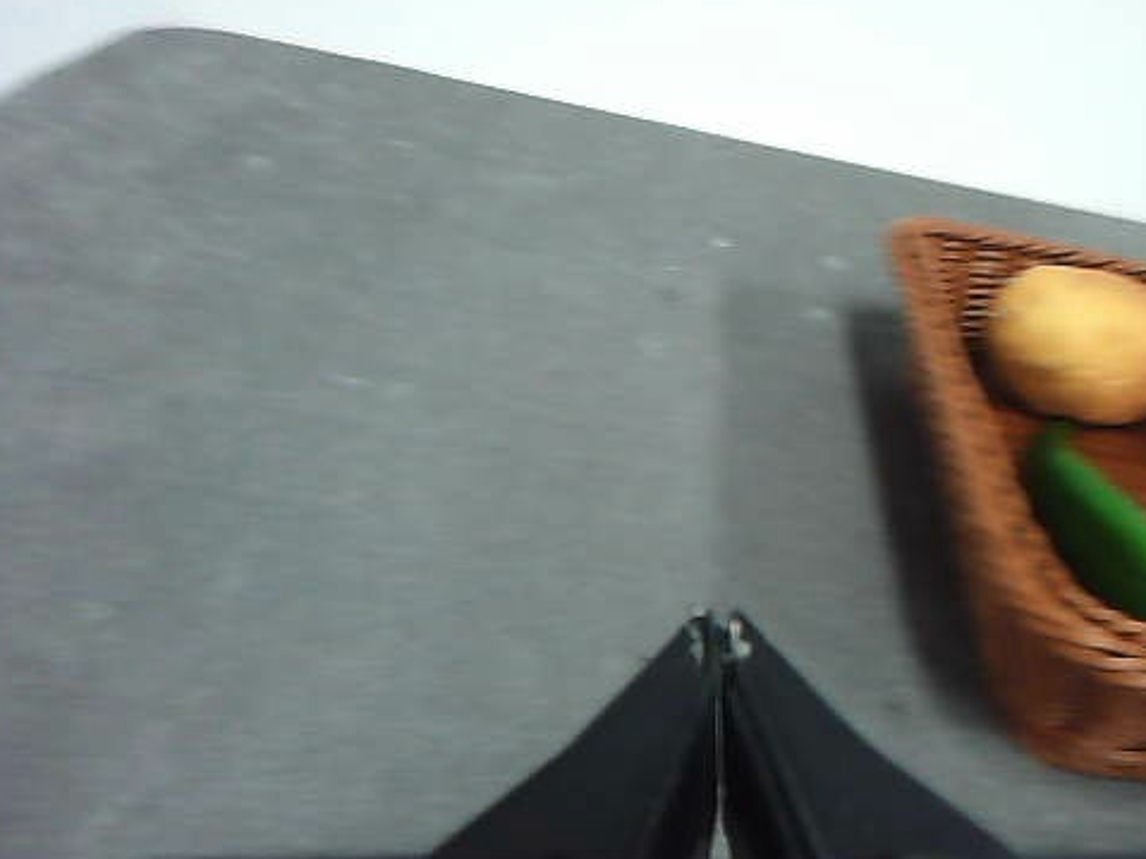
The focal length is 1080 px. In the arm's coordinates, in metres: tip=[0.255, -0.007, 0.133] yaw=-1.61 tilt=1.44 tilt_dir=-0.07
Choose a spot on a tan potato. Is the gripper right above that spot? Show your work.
Tan potato: pixel (1094, 345)
Where the gripper would land: below the image
Error right in the image ≈ 0.160 m
Error up in the image ≈ 0.280 m
Image right, in the arm's axes = (cos(yaw), sin(yaw)) = (cos(-1.61), sin(-1.61)) = (-0.039, -0.999)
Image up, in the arm's axes = (-sin(yaw), cos(yaw)) = (0.999, -0.039)
Move = error right × image right + error up × image up = 0.160 × (-0.039, -0.999) + 0.280 × (0.999, -0.039) = (0.273, -0.171) m
Target = tip + move = (0.255, -0.007) + (0.273, -0.171) = (0.528, -0.178) m
Distance to move = √(0.273² + (-0.171)²) = 0.322 m
Lined up (within 0.02 m)? 0.322 ≥ 0.02, so no
